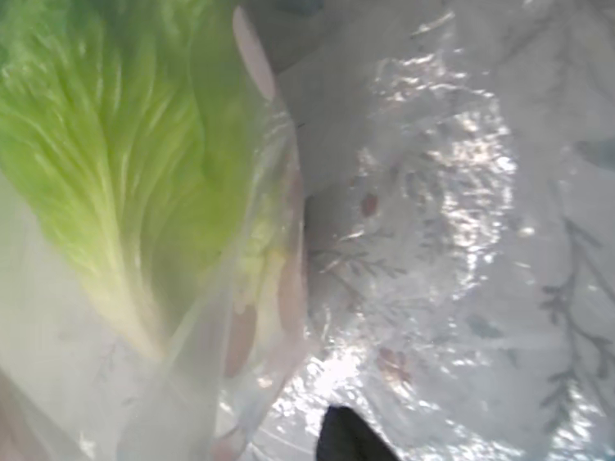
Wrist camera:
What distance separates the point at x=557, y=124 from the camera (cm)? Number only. 23.0
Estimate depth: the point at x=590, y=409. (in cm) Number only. 24.7
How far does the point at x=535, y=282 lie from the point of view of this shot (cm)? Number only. 24.3
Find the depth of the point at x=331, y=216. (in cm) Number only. 25.6
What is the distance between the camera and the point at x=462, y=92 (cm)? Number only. 23.5
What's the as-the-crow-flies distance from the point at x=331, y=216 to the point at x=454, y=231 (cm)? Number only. 4.7
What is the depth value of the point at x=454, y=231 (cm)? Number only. 24.6
